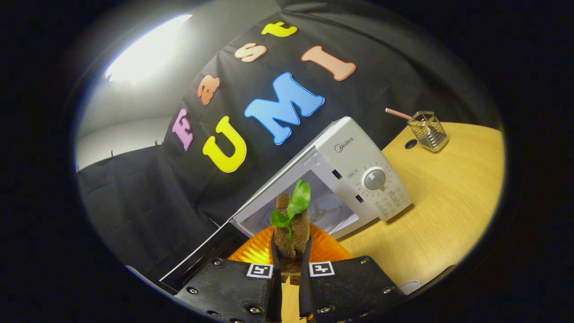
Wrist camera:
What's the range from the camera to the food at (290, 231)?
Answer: 105 millimetres.
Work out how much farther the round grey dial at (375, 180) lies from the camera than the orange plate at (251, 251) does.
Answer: 126 millimetres.
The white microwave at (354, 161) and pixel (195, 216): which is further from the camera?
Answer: Pixel (195, 216).
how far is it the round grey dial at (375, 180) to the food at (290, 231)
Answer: 175 millimetres.
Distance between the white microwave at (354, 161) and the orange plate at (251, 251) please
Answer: 197 millimetres.
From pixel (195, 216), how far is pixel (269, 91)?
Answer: 1116 millimetres.
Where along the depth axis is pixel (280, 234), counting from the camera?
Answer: 104 millimetres.
